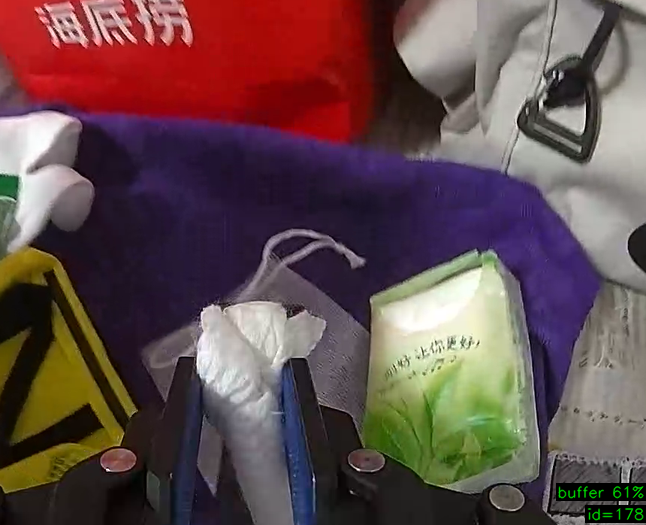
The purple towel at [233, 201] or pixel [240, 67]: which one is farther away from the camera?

purple towel at [233, 201]

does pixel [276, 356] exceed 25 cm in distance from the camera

no

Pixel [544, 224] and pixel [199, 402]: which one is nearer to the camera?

pixel [199, 402]

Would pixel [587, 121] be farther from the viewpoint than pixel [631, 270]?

no

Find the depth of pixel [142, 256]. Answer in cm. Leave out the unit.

20.9

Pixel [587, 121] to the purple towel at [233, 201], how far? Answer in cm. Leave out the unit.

16.3

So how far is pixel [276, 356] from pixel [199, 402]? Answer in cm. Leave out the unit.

2.4

